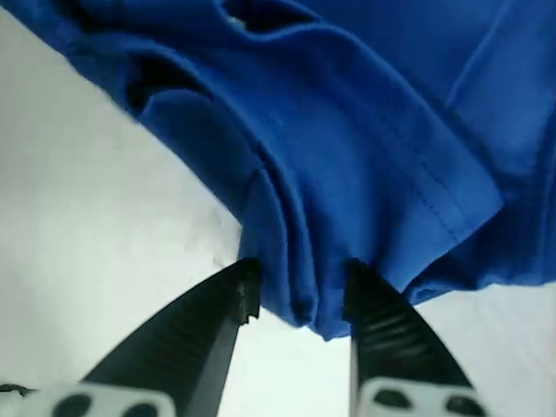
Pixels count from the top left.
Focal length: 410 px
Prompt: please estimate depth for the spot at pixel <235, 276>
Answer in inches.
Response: Around 4.8 inches.

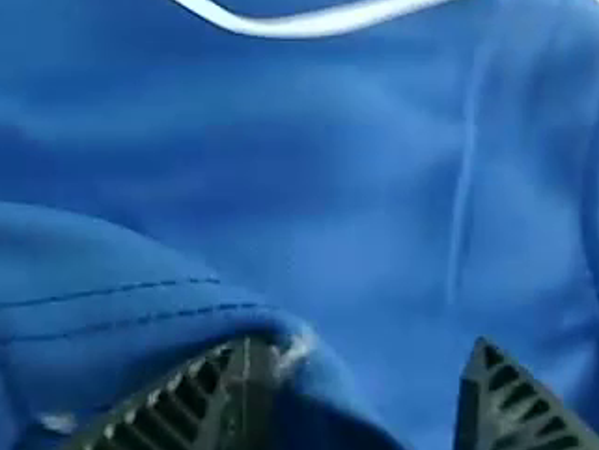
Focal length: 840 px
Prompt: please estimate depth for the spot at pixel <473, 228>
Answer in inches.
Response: Around 6.5 inches.

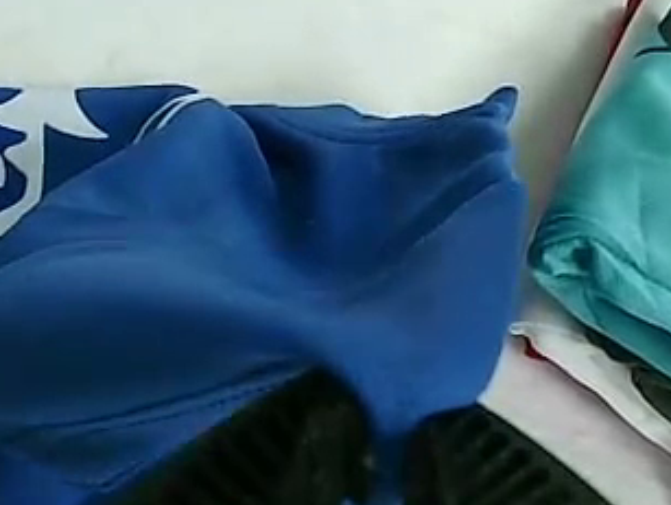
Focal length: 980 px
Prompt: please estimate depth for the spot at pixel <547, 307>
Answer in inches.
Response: Around 10.4 inches.

